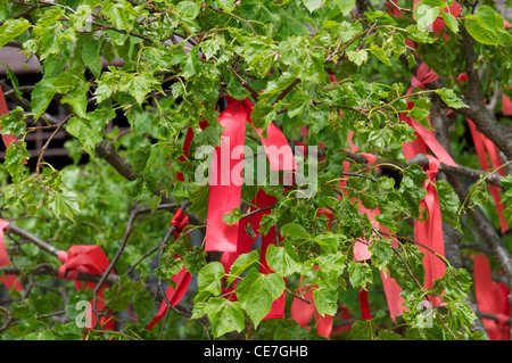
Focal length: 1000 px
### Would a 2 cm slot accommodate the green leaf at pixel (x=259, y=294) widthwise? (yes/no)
No

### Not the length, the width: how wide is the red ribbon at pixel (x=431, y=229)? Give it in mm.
42 mm

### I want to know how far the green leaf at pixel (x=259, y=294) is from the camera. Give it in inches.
47.3 in

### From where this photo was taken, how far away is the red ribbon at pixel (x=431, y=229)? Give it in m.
1.558 m

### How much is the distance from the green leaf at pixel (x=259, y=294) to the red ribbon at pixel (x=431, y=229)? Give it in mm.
450 mm

